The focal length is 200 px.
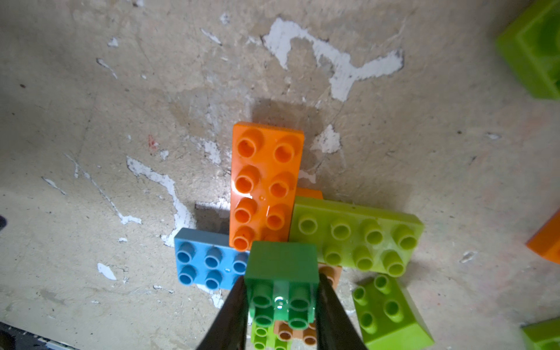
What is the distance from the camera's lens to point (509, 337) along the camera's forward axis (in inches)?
5.59

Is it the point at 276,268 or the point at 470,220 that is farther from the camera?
the point at 470,220

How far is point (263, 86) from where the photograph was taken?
97 mm

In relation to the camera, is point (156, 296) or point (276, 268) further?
point (156, 296)

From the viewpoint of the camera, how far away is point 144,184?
12.3cm

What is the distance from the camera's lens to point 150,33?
0.093m

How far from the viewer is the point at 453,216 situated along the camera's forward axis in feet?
0.367

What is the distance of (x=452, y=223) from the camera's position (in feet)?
0.372

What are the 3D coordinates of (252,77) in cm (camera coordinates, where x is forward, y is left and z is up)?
(9.6, 1.3, 4.3)

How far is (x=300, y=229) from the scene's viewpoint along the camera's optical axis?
0.095m

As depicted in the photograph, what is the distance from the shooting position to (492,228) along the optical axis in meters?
0.112

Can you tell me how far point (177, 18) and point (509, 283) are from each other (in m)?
0.236

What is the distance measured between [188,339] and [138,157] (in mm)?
162

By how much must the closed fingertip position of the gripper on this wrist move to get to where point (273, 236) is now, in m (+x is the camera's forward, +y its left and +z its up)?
(0.006, 0.004, 0.021)

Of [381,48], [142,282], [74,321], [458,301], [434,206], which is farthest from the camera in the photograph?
[74,321]

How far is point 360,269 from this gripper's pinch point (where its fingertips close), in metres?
0.042

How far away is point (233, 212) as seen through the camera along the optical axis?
0.328 ft

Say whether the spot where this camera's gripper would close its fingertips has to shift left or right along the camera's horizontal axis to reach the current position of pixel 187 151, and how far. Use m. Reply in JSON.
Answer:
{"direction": "left", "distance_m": 0.053}

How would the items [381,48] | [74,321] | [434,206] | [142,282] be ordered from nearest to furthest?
1. [381,48]
2. [434,206]
3. [142,282]
4. [74,321]

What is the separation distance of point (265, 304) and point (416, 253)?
10.0cm

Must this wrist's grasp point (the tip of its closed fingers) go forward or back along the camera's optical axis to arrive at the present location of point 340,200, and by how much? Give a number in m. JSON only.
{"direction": "forward", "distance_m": 0.019}

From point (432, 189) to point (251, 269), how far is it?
103 millimetres

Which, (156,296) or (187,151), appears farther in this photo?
(156,296)

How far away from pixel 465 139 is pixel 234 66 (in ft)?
0.385

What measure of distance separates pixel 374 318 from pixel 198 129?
0.140m

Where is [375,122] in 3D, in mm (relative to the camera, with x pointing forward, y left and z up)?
(98, -48, 24)

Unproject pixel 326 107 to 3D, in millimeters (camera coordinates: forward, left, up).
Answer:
(97, -23, 30)
